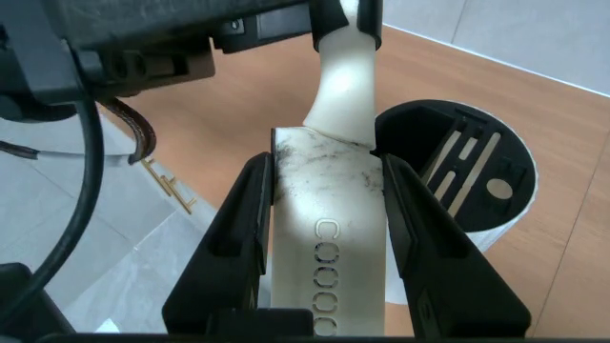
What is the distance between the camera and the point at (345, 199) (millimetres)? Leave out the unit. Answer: 114
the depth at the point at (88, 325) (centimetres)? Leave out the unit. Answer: 115.4
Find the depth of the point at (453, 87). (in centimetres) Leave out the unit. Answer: 60.1
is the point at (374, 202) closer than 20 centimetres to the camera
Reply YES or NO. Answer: YES
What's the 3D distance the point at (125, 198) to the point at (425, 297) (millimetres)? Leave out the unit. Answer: 1236
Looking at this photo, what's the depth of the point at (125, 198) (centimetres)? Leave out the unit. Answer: 111.1
